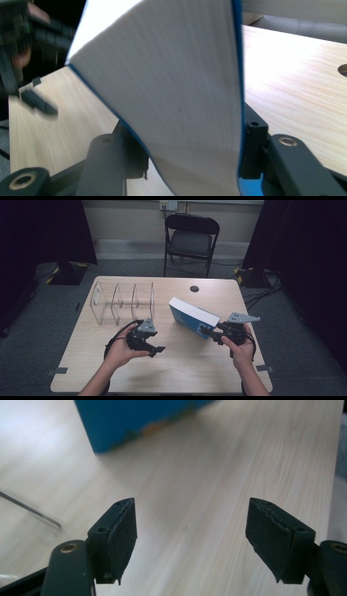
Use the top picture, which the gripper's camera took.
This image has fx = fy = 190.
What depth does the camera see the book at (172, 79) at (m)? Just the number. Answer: 0.055
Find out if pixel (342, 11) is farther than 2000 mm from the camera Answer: No.
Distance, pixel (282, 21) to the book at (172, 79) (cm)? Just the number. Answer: 200.7
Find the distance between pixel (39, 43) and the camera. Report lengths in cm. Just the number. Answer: 22.9
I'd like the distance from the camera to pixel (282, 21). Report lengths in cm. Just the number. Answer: 169.6
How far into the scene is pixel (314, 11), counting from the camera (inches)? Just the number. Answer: 56.5
